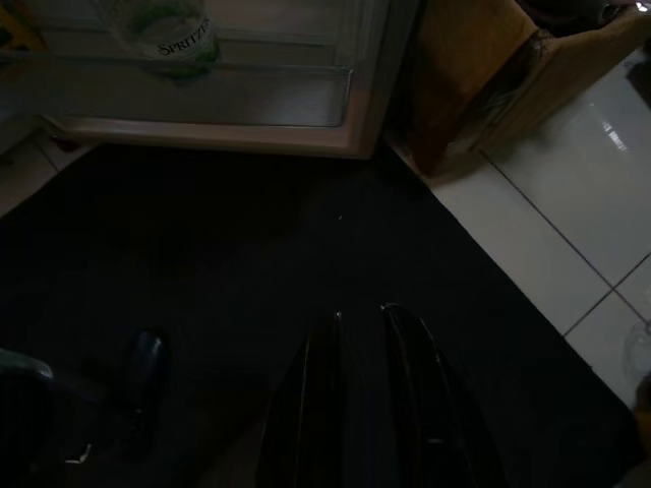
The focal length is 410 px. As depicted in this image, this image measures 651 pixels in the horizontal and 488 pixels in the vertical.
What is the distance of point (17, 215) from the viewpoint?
0.680 metres

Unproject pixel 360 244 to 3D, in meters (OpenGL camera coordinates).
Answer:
(0.060, -0.007, -0.676)

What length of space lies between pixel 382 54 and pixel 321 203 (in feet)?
1.048

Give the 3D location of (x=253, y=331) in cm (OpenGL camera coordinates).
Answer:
(-11.2, -14.6, -64.9)

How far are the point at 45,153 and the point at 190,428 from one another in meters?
0.521

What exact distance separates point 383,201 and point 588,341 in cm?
40.4

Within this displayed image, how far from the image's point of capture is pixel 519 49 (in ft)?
1.233

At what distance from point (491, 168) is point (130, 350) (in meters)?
0.670

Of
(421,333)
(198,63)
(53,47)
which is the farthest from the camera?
(53,47)

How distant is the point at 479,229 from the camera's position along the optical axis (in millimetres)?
689

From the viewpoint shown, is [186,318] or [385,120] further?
[186,318]

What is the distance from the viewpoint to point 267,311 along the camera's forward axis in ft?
2.148

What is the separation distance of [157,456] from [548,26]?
775mm

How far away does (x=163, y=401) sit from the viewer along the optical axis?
0.630 m

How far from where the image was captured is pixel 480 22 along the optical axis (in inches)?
15.23

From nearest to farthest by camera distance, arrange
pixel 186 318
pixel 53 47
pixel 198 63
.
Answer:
pixel 198 63
pixel 53 47
pixel 186 318

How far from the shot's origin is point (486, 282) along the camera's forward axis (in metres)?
0.674

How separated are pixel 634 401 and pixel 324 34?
0.718m

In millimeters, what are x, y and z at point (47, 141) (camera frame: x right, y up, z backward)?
(-475, 170, -695)

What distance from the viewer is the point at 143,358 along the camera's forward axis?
24.68 inches

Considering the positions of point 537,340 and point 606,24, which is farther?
point 537,340

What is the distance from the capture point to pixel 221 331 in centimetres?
64.9

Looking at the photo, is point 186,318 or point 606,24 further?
point 186,318
